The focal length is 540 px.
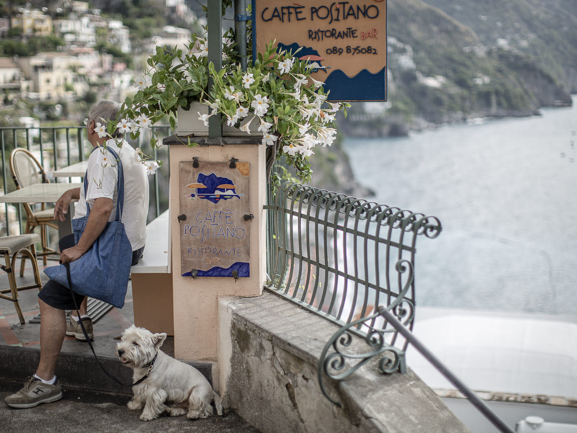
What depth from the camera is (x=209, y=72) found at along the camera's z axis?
2467 mm

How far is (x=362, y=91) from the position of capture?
2656 mm

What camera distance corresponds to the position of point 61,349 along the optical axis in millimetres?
2950

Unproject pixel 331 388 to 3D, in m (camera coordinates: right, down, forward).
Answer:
(0.16, 0.64, 2.02)

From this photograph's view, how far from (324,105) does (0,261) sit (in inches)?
135

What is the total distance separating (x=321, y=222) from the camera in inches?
96.2

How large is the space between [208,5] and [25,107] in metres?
38.6

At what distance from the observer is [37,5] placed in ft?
135

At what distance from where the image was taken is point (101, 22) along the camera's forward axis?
46.4m

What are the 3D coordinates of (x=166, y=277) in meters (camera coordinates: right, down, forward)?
(-0.68, 0.34, 3.04)

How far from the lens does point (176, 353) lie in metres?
2.78

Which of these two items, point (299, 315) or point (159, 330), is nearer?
point (299, 315)

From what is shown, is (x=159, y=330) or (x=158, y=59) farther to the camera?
(x=159, y=330)

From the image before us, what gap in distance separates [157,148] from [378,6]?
1.26 meters

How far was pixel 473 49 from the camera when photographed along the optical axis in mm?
66687

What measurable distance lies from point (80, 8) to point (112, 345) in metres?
49.8

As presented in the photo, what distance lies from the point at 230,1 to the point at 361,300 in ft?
124

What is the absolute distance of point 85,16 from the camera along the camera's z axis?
1805 inches

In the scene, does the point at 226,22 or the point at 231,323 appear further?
the point at 226,22

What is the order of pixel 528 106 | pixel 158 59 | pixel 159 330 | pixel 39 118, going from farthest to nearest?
pixel 528 106
pixel 39 118
pixel 159 330
pixel 158 59

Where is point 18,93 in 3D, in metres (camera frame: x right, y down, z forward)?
(-18.01, -8.18, 36.18)

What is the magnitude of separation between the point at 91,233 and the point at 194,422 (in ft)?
3.33

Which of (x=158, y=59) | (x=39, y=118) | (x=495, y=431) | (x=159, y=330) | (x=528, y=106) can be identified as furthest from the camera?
(x=528, y=106)
